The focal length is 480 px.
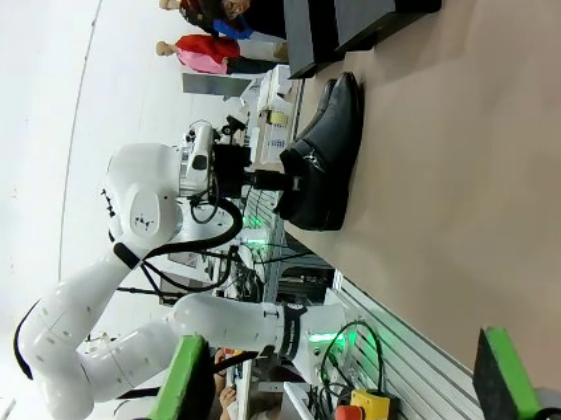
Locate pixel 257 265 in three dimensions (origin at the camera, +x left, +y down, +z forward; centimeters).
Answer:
(10.4, 25.2, 217.0)

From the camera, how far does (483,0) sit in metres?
0.445

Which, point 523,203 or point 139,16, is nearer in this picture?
point 523,203

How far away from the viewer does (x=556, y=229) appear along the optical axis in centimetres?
31.9

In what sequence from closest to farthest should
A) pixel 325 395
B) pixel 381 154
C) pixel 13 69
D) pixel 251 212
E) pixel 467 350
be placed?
pixel 467 350
pixel 381 154
pixel 325 395
pixel 251 212
pixel 13 69

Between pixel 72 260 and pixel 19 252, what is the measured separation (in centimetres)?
60.4

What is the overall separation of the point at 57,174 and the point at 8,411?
2.422 m

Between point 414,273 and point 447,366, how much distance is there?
21.9 cm

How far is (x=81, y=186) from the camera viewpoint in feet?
15.603

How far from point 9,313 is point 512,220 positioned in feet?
17.436

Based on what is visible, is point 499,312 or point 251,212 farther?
point 251,212

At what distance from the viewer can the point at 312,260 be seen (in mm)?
2129

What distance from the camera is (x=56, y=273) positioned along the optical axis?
4685 millimetres

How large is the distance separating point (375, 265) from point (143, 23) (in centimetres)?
505.5

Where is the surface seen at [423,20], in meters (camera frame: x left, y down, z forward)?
(-0.186, -0.253, 0.582)

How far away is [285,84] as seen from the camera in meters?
2.170

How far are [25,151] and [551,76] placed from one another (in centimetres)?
517.8

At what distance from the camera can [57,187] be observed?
15.378 feet

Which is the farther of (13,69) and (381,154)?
(13,69)

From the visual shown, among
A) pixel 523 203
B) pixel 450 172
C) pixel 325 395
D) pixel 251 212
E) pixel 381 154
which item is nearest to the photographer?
pixel 523 203

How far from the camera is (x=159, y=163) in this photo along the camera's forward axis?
767mm

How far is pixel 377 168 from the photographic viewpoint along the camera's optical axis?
682 millimetres

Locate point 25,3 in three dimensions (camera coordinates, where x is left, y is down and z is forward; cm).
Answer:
(289.8, -228.1, 451.4)
